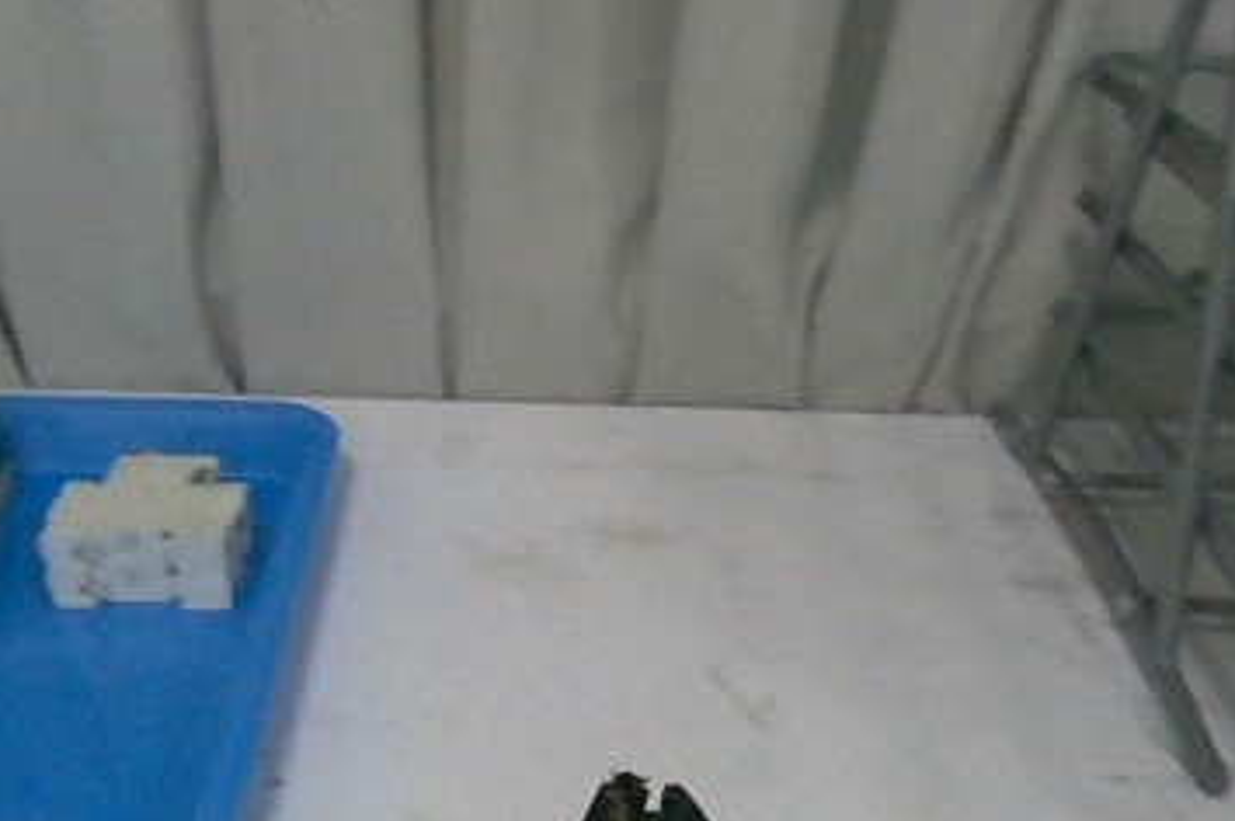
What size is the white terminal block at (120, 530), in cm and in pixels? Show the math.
True size: about 8.2 cm
Edge pixels: (43, 530), (248, 530)
Apparent size = 248 - 43 = 205 px
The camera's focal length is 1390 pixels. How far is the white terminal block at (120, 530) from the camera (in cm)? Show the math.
Distance = focal length * true size / apparent size = 1390 * 8.2 / 205 = 55.6 cm
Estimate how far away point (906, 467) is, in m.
0.681
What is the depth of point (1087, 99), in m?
0.612
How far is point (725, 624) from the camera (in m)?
0.572
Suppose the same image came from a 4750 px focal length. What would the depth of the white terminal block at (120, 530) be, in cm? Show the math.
Distance = focal length * true size / apparent size = 4750 * 8.2 / 205 = 190.0 cm
